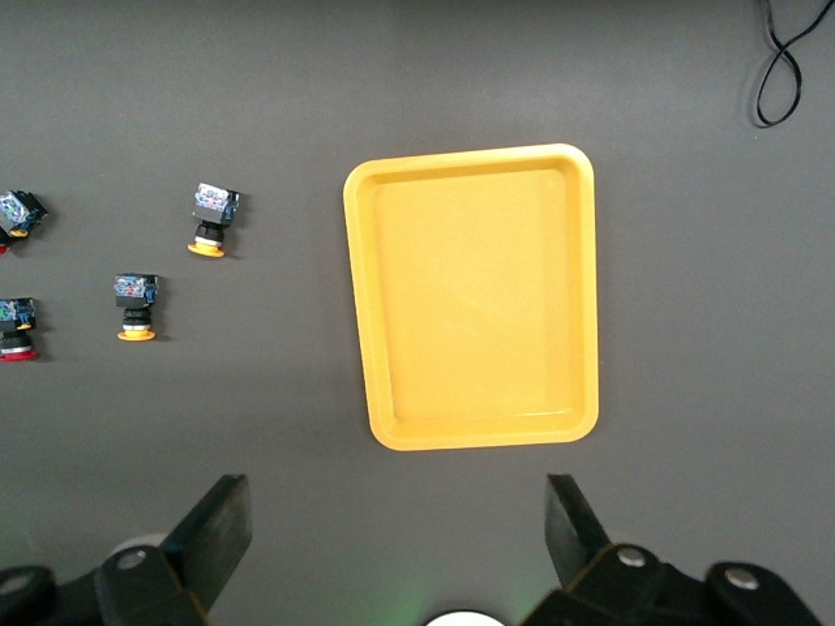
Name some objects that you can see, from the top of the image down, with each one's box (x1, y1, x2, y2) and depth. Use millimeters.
black cable: [757, 0, 835, 128], 510 mm
yellow plastic tray: [344, 145, 598, 450], 576 mm
small toy robot figure: [188, 183, 240, 258], 565 mm
small toy robot figure: [0, 190, 48, 254], 581 mm
small toy robot figure: [115, 273, 159, 342], 589 mm
small toy robot figure: [0, 297, 38, 363], 608 mm

